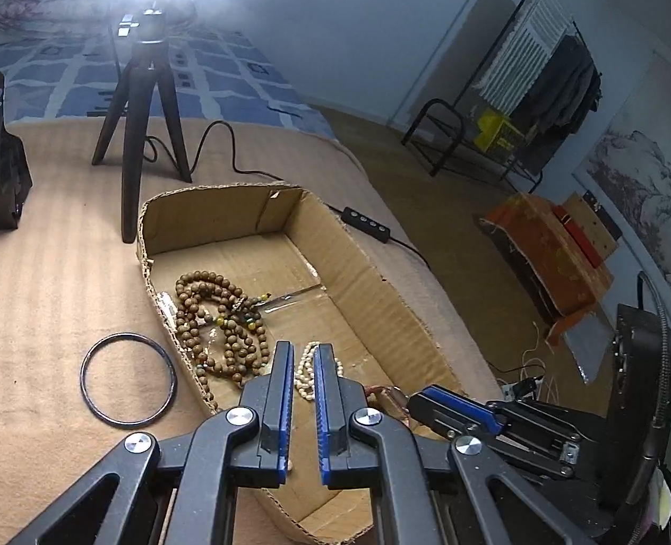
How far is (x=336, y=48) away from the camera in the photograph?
4.648 feet

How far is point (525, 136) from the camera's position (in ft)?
6.297

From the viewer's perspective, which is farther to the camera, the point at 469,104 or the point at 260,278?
the point at 469,104

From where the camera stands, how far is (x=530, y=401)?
0.179 m

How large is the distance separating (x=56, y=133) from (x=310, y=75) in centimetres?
151.6

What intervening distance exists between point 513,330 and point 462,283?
0.955ft

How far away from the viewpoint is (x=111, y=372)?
17.7cm

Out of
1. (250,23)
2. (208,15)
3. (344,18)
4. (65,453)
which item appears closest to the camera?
(65,453)

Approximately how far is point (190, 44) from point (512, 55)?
163.7 centimetres

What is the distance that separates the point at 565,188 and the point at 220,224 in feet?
10.671

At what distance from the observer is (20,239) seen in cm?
18.6

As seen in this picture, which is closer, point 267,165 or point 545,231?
point 267,165

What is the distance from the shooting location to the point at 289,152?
474mm

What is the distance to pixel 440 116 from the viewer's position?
185.8 cm

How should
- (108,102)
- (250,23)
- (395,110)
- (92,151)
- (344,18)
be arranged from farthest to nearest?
(395,110)
(344,18)
(250,23)
(108,102)
(92,151)

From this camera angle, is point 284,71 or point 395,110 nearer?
point 284,71

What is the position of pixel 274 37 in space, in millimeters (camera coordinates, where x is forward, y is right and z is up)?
(1236, -259, 1110)

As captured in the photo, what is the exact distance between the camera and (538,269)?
134.7cm

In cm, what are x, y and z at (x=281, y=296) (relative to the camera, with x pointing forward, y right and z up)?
(28.3, -4.7, -2.1)

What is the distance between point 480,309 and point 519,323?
258 mm

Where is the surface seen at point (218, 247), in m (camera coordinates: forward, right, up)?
(0.287, -0.107, 0.023)

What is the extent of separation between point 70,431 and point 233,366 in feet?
0.417

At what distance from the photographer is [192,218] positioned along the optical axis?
250 millimetres
